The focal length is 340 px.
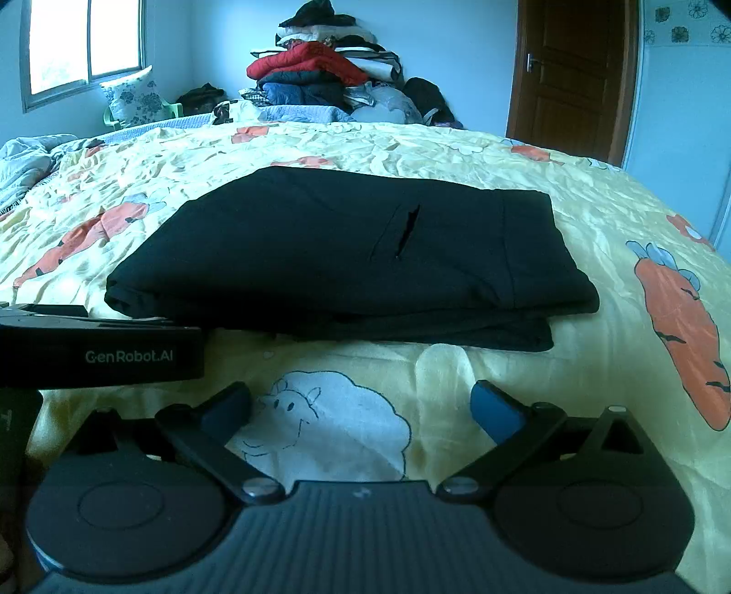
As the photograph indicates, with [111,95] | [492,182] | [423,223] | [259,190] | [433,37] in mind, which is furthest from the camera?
[433,37]

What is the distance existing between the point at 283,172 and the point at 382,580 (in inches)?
12.77

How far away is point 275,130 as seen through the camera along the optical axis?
63.3 cm

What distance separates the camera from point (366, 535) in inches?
1.80

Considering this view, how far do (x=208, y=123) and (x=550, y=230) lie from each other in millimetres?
1089

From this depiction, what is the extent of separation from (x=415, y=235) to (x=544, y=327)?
0.090 metres

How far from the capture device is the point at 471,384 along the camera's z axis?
0.488 ft

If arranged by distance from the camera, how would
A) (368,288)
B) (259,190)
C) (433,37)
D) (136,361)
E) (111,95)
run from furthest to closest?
(433,37), (111,95), (259,190), (368,288), (136,361)

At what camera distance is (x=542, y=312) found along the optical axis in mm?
154

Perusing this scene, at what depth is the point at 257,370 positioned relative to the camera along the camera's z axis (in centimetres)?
15.4

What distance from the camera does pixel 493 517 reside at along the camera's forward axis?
0.158 feet

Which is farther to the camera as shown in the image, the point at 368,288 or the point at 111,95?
the point at 111,95

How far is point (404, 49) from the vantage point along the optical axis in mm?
1996

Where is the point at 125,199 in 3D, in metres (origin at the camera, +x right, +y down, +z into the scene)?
(-0.317, -0.149, 0.356)

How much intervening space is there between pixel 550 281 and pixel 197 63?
3383 mm

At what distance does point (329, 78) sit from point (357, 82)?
0.755 ft

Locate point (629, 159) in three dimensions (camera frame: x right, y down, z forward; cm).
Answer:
(114.7, -66.2, 105.0)

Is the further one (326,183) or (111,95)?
(111,95)

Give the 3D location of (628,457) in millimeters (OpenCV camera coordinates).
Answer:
(58, 32, 54)

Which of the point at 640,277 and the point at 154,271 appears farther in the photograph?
the point at 640,277

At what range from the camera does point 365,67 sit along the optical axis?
179.2cm

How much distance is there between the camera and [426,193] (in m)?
0.245

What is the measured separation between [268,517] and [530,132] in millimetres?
2802
